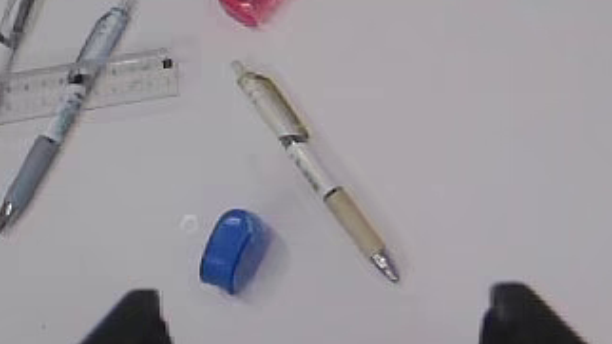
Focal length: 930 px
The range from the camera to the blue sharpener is 17.4 in.
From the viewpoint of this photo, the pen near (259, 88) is 19.6 in away.
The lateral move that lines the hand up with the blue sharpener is 1.3 in left.
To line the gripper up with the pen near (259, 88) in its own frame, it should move 1.0 in left and 4.6 in down.
